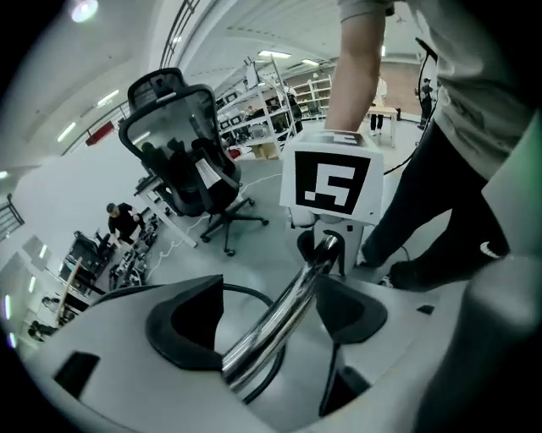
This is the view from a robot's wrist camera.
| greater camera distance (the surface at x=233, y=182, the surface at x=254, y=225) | surface at x=254, y=225 |
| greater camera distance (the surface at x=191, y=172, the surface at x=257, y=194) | surface at x=257, y=194 |
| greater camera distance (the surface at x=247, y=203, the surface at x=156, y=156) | surface at x=247, y=203 |
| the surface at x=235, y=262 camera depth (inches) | 37.4 |
